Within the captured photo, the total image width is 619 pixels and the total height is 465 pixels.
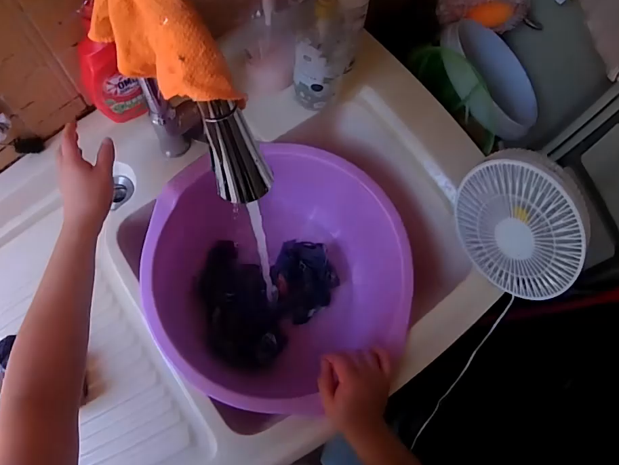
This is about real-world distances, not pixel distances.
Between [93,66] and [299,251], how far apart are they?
17.93 inches

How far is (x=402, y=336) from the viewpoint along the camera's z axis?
2.017 ft

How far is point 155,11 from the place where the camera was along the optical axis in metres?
0.236

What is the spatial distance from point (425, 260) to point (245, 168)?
18.50 inches

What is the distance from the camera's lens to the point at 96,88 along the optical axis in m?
0.497

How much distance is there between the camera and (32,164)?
55.9 cm

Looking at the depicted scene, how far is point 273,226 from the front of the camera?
0.787 metres

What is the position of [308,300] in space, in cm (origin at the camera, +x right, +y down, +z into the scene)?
(0.1, 12.0, 74.6)

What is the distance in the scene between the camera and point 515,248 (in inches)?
21.16

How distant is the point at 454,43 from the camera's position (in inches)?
29.12

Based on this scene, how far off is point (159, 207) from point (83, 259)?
0.201 metres

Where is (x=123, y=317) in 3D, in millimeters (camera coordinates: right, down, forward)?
(-277, 132, 578)

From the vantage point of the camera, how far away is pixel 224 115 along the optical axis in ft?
0.999

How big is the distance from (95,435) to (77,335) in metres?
0.255

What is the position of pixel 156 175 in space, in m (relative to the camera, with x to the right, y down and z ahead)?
(-0.239, -0.091, 0.622)

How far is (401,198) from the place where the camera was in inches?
28.13
